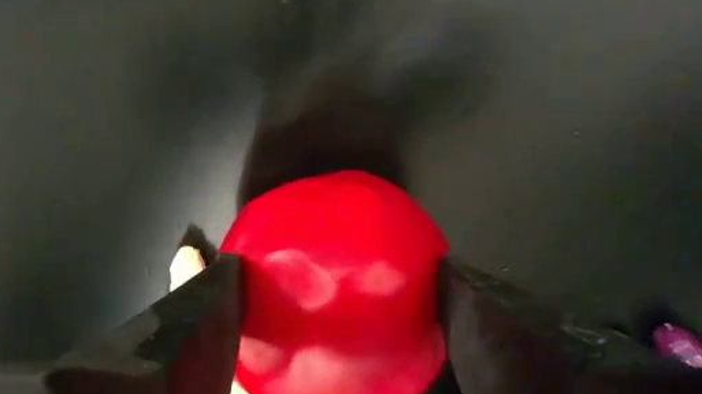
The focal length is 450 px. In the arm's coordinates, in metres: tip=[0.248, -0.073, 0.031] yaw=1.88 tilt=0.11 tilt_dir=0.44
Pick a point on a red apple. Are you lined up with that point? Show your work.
Red apple: pixel (334, 298)
Going straight down, the gripper lands at: (341, 271)
Offset right in the image ~ -0.003 m
Offset up in the image ~ 0.002 m
Image right, in the arm's axes = (cos(yaw), sin(yaw)) = (cos(1.88), sin(1.88)) = (-0.304, 0.953)
Image up, in the arm's axes = (-sin(yaw), cos(yaw)) = (-0.953, -0.304)
Move = offset right * image right + offset up * image up = -0.003 * (-0.304, 0.953) + 0.002 * (-0.953, -0.304) = (-0.001, -0.003) m
Goal = tip + move = (0.248, -0.073) + (-0.001, -0.003) = (0.247, -0.076) m
Distance to move = sqrt((-0.001)**2 + (-0.003)**2) = 0.003 m
Lined up (within 0.02 m)? 0.003 < 0.02, so yes
